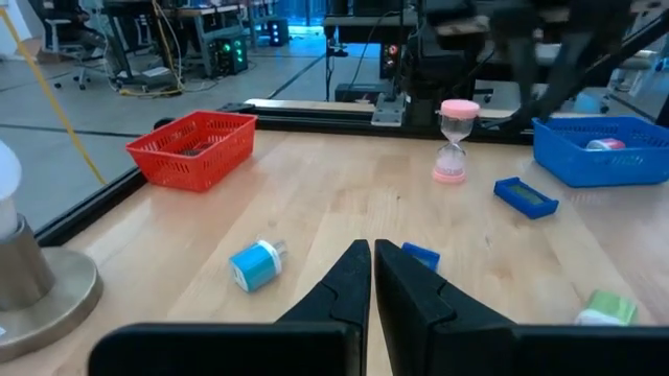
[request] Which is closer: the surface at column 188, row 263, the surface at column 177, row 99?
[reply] the surface at column 188, row 263
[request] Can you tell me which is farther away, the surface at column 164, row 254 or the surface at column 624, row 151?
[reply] the surface at column 624, row 151
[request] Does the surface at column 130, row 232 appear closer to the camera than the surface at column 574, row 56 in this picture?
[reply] no
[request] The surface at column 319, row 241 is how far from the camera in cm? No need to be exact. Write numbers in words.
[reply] thirty-four centimetres
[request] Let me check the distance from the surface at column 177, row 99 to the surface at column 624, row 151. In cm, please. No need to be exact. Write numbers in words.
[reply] three hundred ninety-three centimetres
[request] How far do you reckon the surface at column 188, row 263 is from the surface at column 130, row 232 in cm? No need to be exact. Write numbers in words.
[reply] ten centimetres
